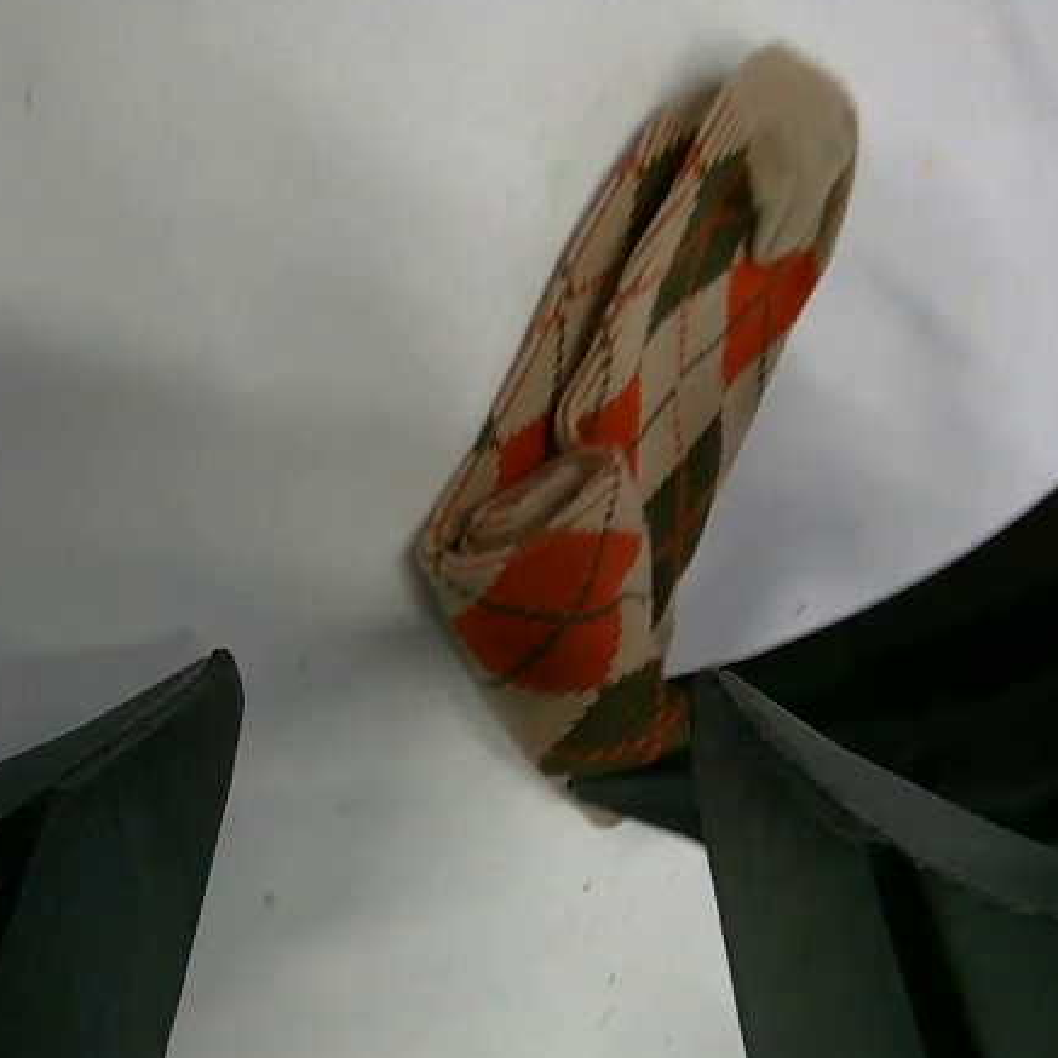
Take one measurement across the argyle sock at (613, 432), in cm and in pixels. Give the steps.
True size ≈ 15.6 cm
Opposite edges: (520, 746), (715, 91)
Apparent size = √((715 - 520)² + (746 - 91)²) = 683 px
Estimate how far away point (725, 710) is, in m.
0.13
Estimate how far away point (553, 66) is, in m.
0.19
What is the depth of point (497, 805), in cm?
23.7
